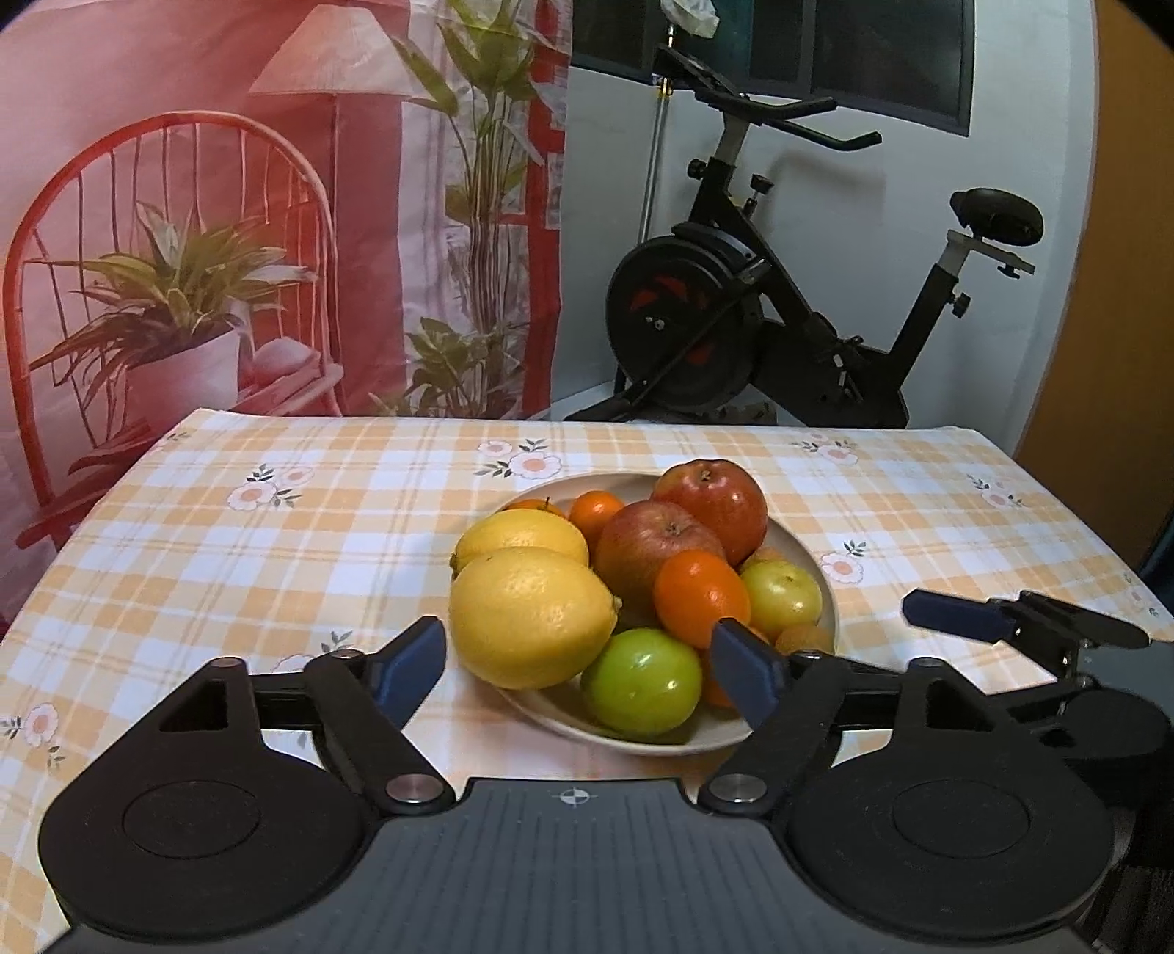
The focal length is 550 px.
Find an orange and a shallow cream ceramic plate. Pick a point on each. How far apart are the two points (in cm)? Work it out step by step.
Orange: pixel (698, 588), depth ≈ 20.5 cm
Shallow cream ceramic plate: pixel (560, 720), depth ≈ 21.5 cm
Gap in the image plane ≈ 7.9 cm
Depth gap = 21.5 − 20.5 = 1.0 cm
Distance = √(gap in the image plane² + depth gap²) = √(7.9² + 1.0²) = 8.0 cm
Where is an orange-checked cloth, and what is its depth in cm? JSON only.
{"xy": [271, 541], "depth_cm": 31.1}
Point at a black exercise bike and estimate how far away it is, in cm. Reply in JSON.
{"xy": [690, 336], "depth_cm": 132.1}
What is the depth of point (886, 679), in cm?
8.5
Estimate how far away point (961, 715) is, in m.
0.072
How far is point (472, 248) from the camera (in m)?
0.780
